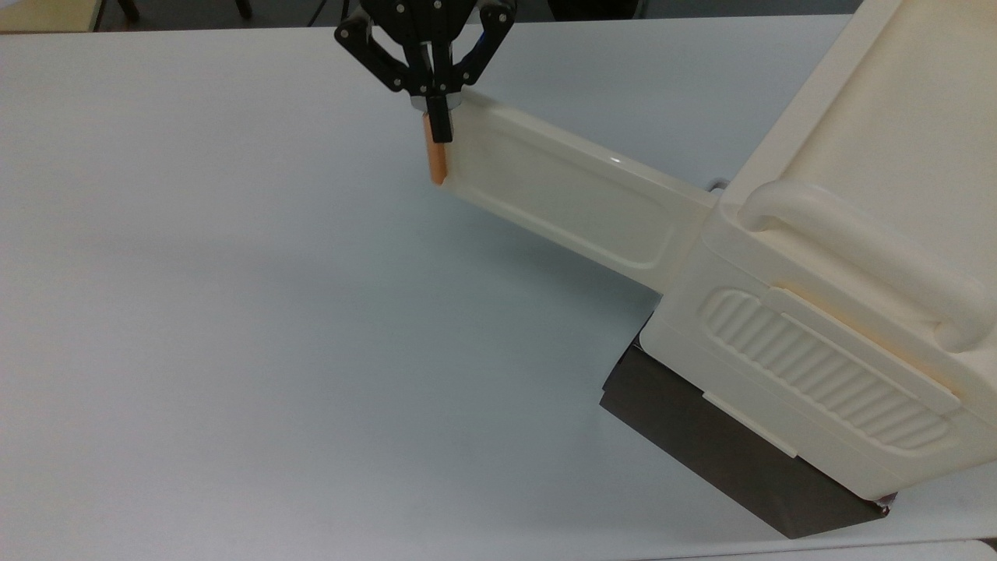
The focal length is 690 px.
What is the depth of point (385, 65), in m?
0.49
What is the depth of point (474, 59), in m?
0.49
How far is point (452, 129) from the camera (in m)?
0.53
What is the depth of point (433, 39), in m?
0.48
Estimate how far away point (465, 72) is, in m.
0.49
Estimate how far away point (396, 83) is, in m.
0.50
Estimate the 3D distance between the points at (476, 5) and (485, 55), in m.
0.03
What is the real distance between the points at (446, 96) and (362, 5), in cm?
8.4
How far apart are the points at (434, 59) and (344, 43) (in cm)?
6.4
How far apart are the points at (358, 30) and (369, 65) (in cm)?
2.4
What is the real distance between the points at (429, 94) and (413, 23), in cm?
5.2
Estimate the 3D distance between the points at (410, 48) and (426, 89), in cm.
3.2
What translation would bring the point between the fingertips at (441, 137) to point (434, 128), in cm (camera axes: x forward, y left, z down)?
-1.5, 0.4, -0.3
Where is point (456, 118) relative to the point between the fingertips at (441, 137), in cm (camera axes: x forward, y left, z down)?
-1.6, -1.2, -1.1
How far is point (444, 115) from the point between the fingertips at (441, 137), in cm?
2.5
